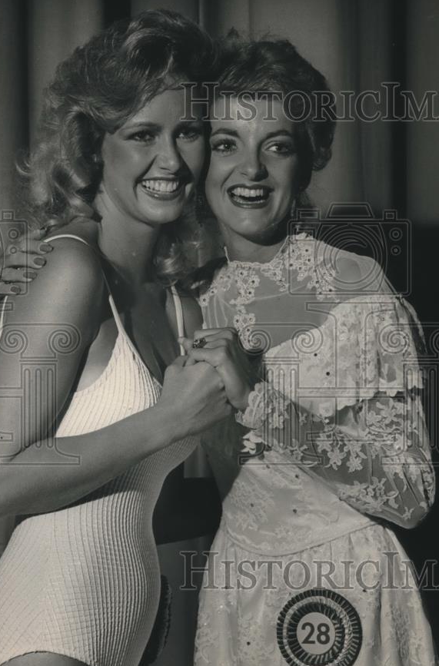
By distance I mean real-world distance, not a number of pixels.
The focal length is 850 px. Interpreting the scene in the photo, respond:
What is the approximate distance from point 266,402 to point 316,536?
0.91 ft

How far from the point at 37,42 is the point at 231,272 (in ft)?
1.80

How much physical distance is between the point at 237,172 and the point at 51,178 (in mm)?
335

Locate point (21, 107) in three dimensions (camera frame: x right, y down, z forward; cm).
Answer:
(-36, -41, 155)

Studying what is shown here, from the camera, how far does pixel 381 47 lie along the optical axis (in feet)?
5.36

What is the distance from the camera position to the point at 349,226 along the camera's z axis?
5.29 feet

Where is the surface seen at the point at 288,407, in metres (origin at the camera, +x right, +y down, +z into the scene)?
(0.13, 0.14, 1.54)

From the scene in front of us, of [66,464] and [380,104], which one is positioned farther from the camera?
[380,104]

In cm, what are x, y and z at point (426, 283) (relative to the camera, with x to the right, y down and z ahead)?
(40, -10, 164)

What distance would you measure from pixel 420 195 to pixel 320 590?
30.5 inches

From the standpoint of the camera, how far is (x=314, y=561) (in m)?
1.58

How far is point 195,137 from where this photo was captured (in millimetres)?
1526

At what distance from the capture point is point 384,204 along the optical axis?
5.35ft

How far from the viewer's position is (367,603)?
1.59m

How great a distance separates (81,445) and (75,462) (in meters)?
0.03

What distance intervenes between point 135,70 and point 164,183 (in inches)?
7.9

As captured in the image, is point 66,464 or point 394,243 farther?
point 394,243

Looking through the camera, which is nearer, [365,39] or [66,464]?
[66,464]

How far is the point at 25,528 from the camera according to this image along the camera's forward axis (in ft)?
4.67

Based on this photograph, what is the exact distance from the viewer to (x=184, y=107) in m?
1.51

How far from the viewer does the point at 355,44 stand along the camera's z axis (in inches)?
63.6
